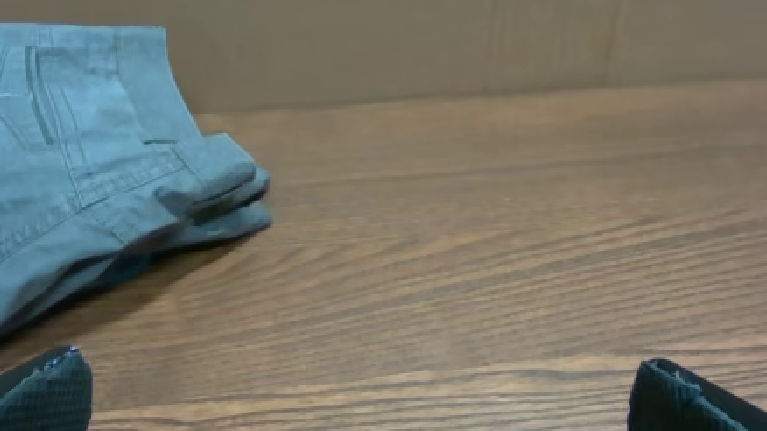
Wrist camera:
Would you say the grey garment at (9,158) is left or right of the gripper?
left
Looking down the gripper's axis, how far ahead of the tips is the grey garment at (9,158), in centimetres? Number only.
21.8
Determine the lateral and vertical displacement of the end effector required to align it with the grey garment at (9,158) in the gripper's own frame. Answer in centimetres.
left by 19.8 / down by 5.8
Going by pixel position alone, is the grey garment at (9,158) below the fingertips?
no
